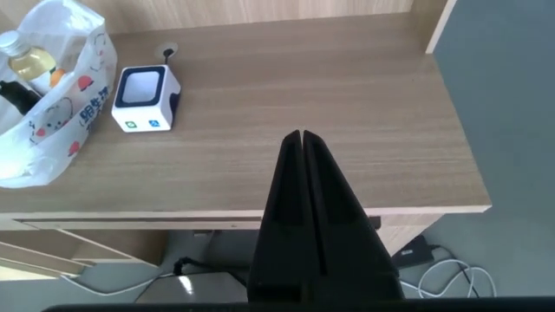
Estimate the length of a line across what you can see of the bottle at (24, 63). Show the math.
True span ≈ 5.4 cm
Endpoints: (16, 73), (38, 48)
Apparent span = sqrt((38 - 16)^2 + (73 - 48)^2) = 33 px
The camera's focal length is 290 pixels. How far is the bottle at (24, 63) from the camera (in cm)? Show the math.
Distance from the camera = focal length * true span / apparent span = 290 * 5.4 / 33 = 47.5 cm
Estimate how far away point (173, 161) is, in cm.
48.2
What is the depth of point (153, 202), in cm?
44.4
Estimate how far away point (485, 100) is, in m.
1.373
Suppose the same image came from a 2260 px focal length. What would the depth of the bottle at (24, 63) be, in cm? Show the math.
Distance from the camera = focal length * true span / apparent span = 2260 * 5.4 / 33 = 369.8 cm
